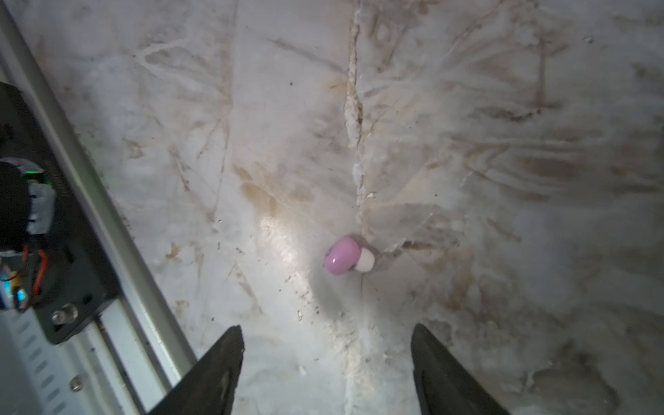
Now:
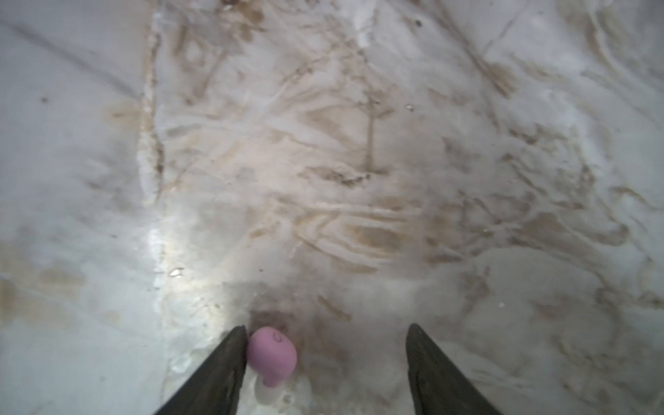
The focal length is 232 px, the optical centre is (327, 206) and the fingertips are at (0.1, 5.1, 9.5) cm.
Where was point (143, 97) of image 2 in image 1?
[348, 71]
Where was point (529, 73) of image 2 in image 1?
out of view
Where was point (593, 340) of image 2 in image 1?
out of view
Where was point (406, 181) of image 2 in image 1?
[583, 112]
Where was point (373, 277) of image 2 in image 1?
[545, 204]
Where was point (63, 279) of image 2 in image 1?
[301, 198]
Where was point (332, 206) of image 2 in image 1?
[501, 141]
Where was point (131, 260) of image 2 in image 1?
[341, 185]
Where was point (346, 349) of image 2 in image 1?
[516, 267]
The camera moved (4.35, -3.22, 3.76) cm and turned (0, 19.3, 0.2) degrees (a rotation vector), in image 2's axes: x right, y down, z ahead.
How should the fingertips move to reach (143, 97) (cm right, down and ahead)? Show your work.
Match in image 1: (348, 71)
Lens distortion: small
With the camera's turn undone = (348, 71) rotated by (0, -19.3, -0.2) degrees = (268, 67)
Disparity in x = 268 - 143 = 125 px
Pixels from centre = 268 - 327 = -59 px
Depth = (focal length * move right - pixels from centre * move ahead) / disparity = (232 * 4.35 - (-59) * 3.76) / 125 = (1009.2 - (-221.84)) / 125 = 1231.04 / 125 = 9.8 cm
Right of the camera ≈ -7.8 cm
Down from the camera ≈ -4.3 cm
Offset = (right, down, depth) - fingertips = (-7.8, -4.3, 9.8) - (0.1, 5.1, 9.5) = (-7.9, -9.4, 0.3) cm
If I closed now, would that point be between the fingertips? no
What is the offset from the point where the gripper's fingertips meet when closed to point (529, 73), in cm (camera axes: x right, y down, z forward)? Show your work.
Match in image 1: out of view, so can't triangulate
Depth ≈ 12.1 cm
Right of the camera ≈ 10.6 cm
Down from the camera ≈ -6.5 cm
Offset = (right, down, depth) - fingertips = (10.6, -6.5, 12.1) - (0.1, 5.1, 9.5) = (10.5, -11.6, 2.6) cm
If I closed now, would that point be between the fingertips? no
